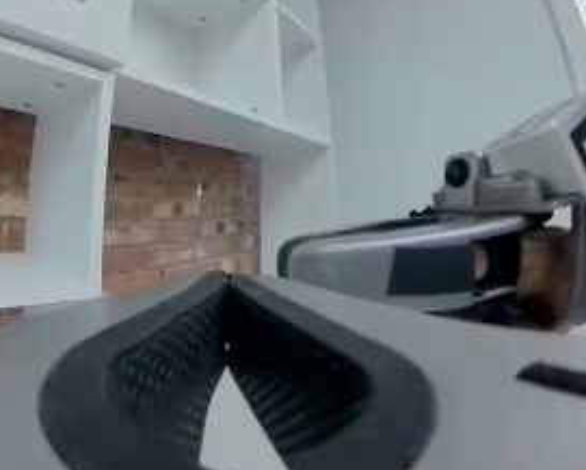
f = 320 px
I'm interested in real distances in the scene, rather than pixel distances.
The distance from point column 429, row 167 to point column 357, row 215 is 12 inches.
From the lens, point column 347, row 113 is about 48 inches away.
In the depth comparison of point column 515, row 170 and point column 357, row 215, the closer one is point column 515, row 170.
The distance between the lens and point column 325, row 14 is 47 inches.
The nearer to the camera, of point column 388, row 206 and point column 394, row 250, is point column 394, row 250.
